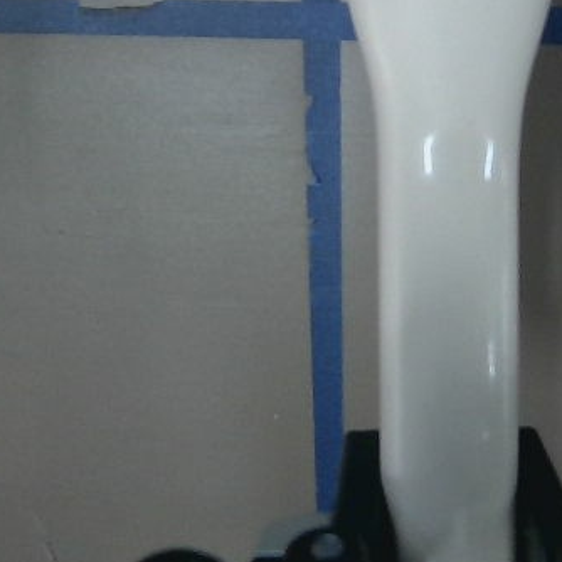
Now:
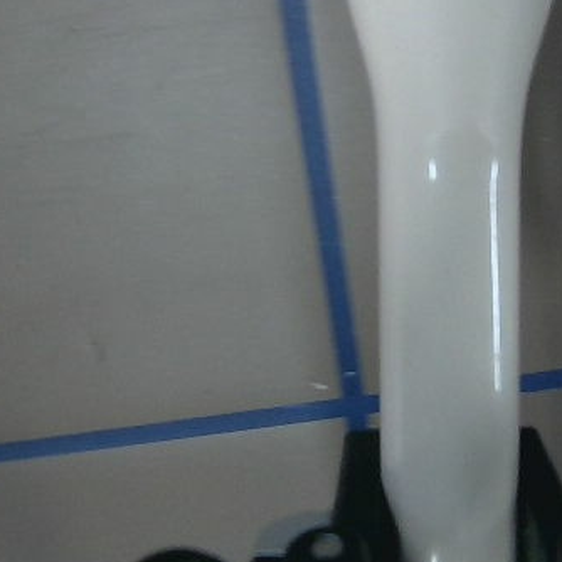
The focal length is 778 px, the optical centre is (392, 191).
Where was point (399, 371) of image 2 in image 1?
moved
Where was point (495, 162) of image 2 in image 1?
moved
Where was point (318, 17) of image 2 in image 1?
[350, 263]
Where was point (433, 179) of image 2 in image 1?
moved
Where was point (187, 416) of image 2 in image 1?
out of view
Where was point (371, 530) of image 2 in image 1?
on the gripper
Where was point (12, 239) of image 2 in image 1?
out of view
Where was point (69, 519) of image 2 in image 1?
out of view
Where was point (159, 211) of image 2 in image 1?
[132, 428]
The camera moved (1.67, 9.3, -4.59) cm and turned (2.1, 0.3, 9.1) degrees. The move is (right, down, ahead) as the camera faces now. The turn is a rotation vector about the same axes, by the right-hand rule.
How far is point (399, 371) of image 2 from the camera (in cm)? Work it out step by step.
Match in image 1: it moved, so can't triangulate
Estimated depth ≈ 13.3 cm
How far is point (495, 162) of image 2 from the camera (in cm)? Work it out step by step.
Match in image 1: it moved, so can't triangulate
Estimated depth ≈ 13.0 cm
